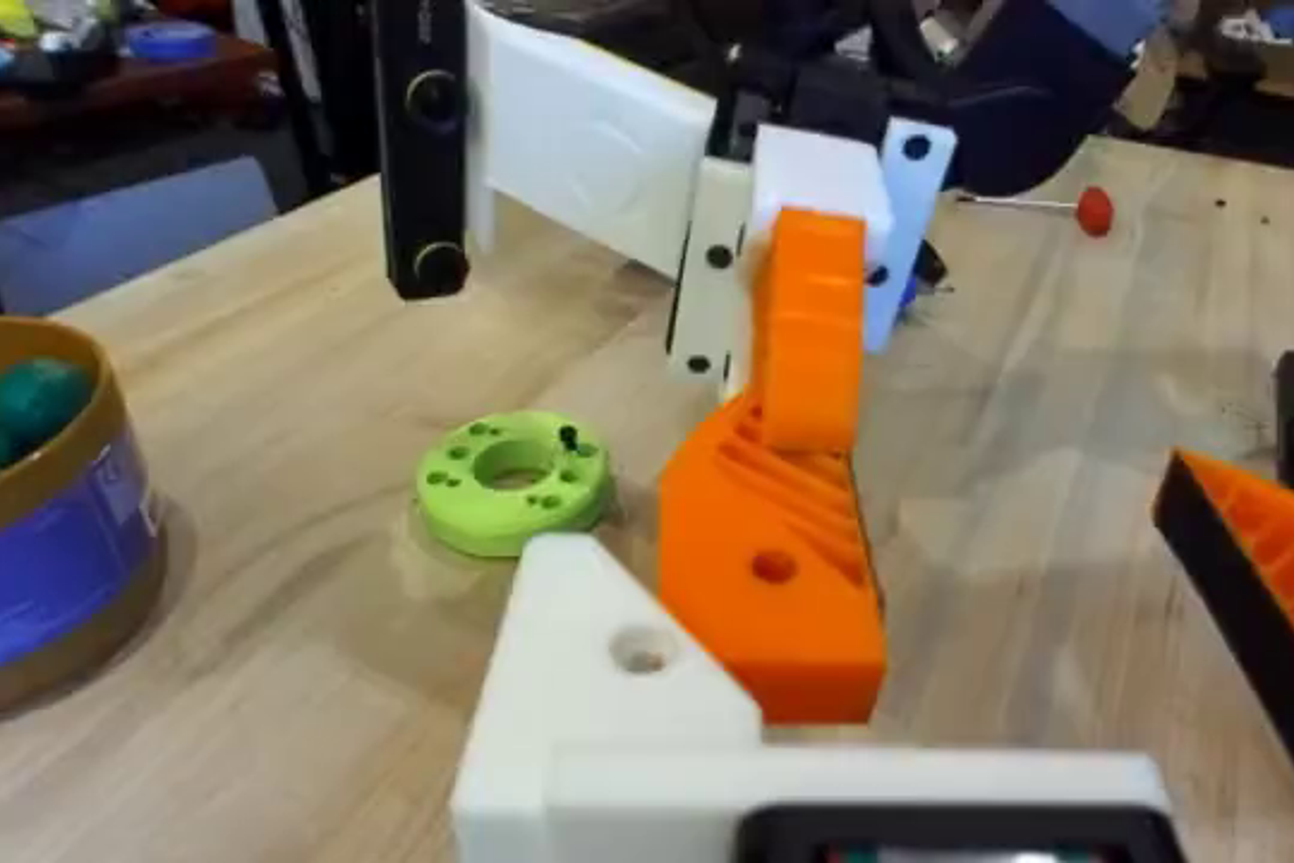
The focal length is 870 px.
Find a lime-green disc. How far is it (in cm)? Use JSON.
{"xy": [514, 480], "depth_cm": 42.8}
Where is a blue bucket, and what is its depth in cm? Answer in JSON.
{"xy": [65, 540], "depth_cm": 30.1}
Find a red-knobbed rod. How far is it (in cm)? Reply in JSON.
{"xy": [1091, 209], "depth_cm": 69.3}
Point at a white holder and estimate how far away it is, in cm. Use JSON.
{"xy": [624, 703], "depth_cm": 13.4}
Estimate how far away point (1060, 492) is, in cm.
44.1
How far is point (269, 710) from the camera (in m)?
0.324
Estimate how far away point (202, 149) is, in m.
1.508
